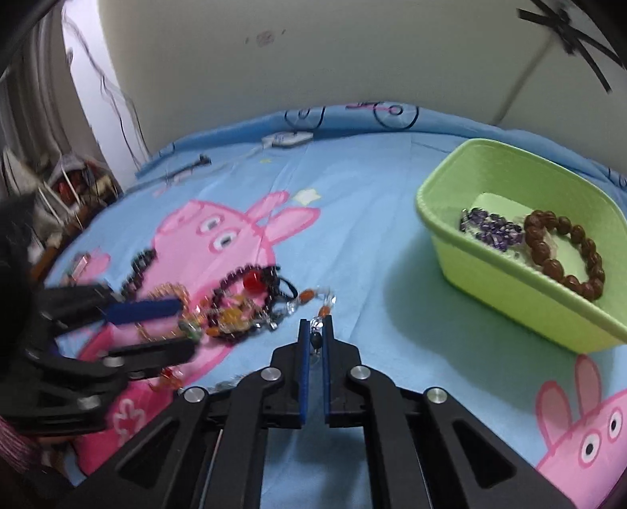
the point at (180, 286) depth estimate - 0.19 m
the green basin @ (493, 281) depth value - 0.10 m
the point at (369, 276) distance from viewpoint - 0.16 m
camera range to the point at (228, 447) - 0.04 m
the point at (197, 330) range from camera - 0.14 m
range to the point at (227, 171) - 0.36 m
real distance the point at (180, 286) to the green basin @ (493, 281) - 0.22 m
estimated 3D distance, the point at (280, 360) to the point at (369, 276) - 0.09 m
